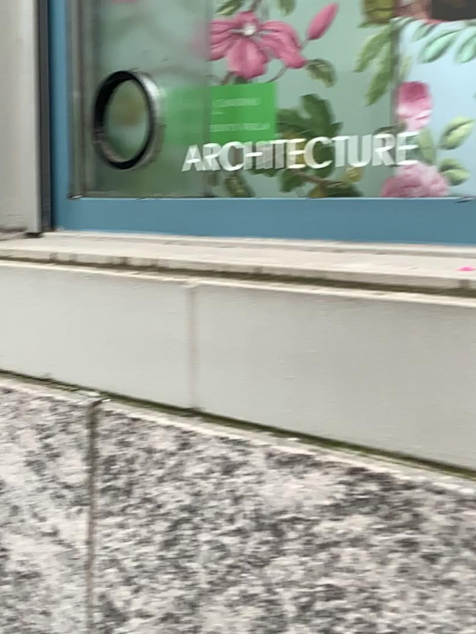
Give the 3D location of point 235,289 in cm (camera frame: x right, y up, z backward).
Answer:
(0, 3, -91)

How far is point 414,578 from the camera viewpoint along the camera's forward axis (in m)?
0.78

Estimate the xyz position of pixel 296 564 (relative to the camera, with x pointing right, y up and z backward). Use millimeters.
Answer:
(54, -227, -864)

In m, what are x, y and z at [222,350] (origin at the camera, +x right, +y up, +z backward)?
(-0.02, -0.03, -0.92)

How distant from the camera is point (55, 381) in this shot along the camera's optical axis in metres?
1.10

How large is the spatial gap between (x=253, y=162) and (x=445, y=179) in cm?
30

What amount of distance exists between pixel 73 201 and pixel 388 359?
67 cm

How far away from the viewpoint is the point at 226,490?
0.91 metres

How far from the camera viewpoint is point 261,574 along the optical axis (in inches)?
35.1

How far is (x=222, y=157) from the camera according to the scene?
4.00ft

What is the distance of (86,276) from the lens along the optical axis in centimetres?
107

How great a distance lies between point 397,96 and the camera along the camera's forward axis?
1.04 m

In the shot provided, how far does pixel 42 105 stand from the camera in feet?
4.34

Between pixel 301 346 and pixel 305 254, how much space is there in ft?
0.36

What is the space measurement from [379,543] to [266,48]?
0.73 m

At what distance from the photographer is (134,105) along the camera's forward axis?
4.35 feet
